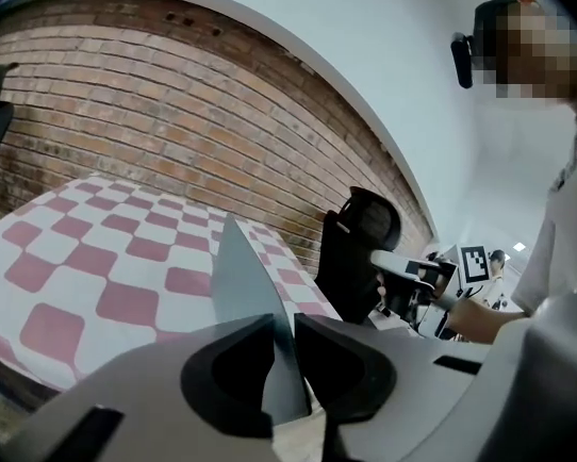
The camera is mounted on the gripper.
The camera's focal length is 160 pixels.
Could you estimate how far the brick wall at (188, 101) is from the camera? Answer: Close to 0.407 m.
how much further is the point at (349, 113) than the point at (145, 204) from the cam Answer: I'd say 0.281 m.
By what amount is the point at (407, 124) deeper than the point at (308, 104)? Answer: Around 0.089 m deeper.
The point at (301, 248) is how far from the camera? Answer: Approximately 0.929 m.
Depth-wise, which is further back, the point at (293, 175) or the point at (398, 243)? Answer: That would be the point at (293, 175).
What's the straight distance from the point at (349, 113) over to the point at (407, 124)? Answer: Somewhere around 0.336 m.
